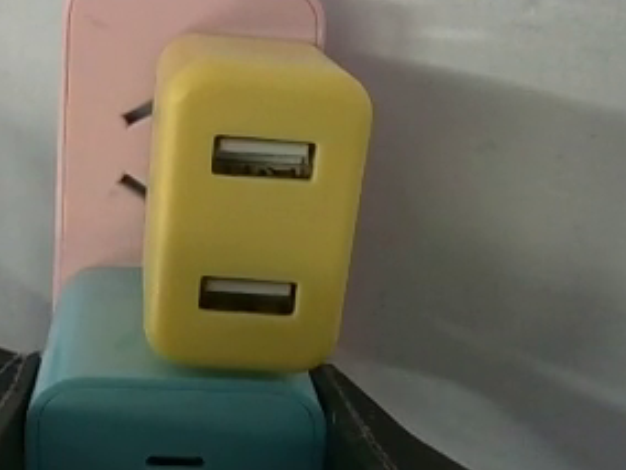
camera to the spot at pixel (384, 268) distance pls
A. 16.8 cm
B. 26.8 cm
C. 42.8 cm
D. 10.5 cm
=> A
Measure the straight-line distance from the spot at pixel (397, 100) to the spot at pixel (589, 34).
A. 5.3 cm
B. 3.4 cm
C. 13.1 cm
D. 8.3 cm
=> B
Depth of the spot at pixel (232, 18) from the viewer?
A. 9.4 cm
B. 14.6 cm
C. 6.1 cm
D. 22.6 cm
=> B
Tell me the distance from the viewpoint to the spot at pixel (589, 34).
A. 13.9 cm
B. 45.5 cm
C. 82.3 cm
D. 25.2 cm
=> A
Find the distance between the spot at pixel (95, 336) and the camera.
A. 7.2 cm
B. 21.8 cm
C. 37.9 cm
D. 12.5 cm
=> D
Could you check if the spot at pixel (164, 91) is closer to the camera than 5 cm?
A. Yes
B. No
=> B
